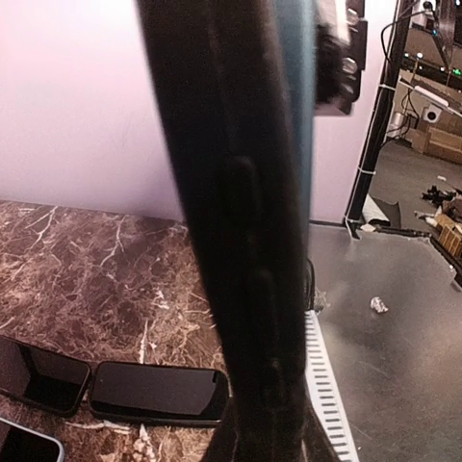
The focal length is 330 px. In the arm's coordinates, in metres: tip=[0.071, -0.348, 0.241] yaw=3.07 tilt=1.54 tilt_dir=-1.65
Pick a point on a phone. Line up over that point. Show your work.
Phone: pixel (35, 375)
Where the gripper would land: below the picture
Gap right in the picture ≈ -0.223 m
Gap up in the picture ≈ 0.125 m
Picture right, in the arm's axes = (cos(yaw), sin(yaw)) = (cos(3.07), sin(3.07)) = (-0.997, 0.072)
Picture up, in the arm's axes = (-sin(yaw), cos(yaw)) = (-0.072, -0.997)
Move = gap right * picture right + gap up * picture up = -0.223 * (-0.997, 0.072) + 0.125 * (-0.072, -0.997) = (0.213, -0.141) m
Target = tip + move = (0.071, -0.348) + (0.213, -0.141) = (0.284, -0.489) m
Length of the move = sqrt(0.213^2 + (-0.141)^2) = 0.255 m
Already lined up (within 0.02 m)? 0.255 >= 0.02, so no
